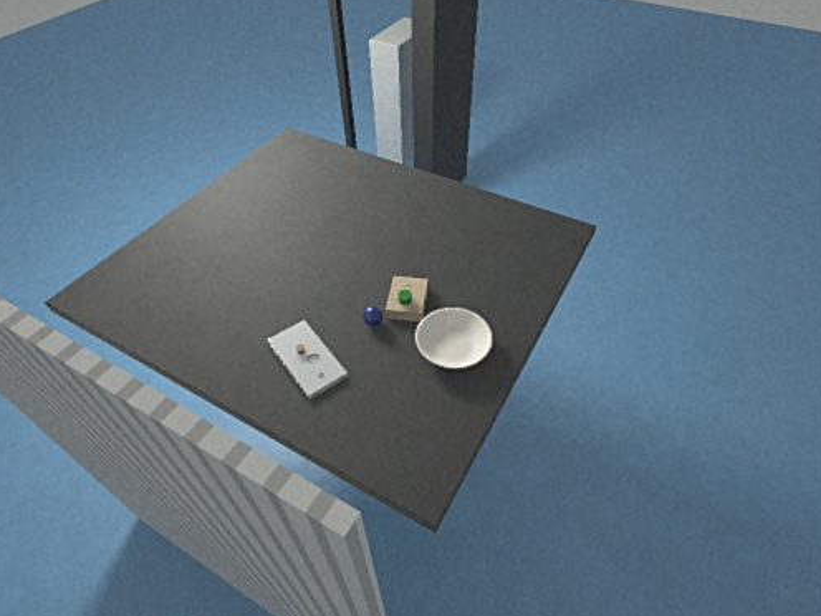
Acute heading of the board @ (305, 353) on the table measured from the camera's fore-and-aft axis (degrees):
36
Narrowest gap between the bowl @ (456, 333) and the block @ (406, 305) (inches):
0.7
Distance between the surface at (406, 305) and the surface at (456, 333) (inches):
4.4
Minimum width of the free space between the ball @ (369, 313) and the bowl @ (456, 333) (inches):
2.9
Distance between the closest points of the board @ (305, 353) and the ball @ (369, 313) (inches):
3.5
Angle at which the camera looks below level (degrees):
48
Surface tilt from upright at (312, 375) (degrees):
89
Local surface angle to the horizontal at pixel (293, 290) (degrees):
0
